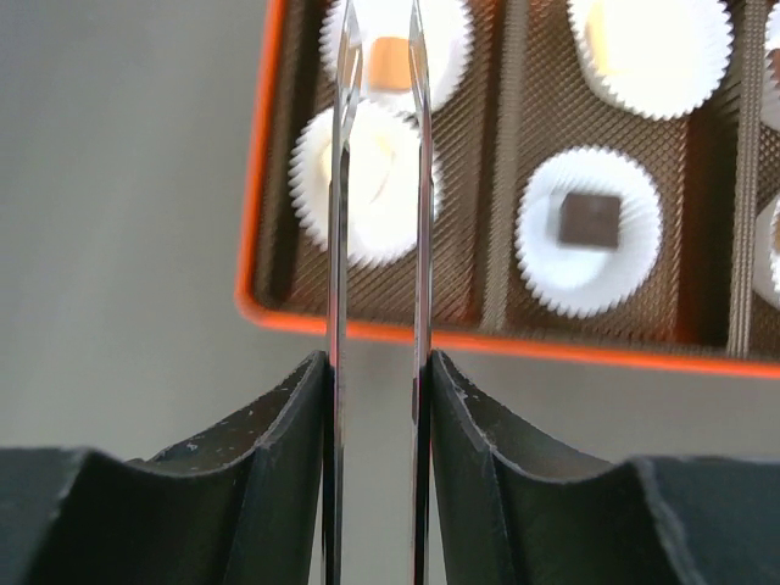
Would you say the tan chocolate at pixel (388, 67) is wider than 4 centimetres?
No

Quick one: in the image, is the tan chocolate at pixel (388, 67) right of the dark chocolate at pixel (589, 218) or left of it?
Left

To get to the tray at pixel (700, 311), must the tan chocolate at pixel (388, 67) move right or left in the picture?
Right

Robot gripper fingers open to 6 centimetres: is the dark chocolate at pixel (589, 218) too wide to fit between them?
No

